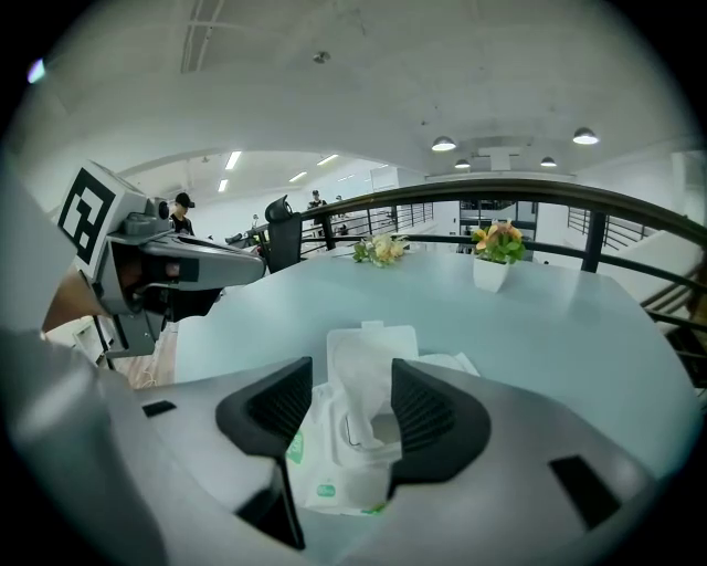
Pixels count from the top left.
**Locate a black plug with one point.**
This image doesn't seem to have a black plug in it.

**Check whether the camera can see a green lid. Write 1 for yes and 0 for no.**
0

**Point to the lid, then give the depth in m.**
<376, 337>, 0.149 m

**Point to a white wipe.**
<356, 404>

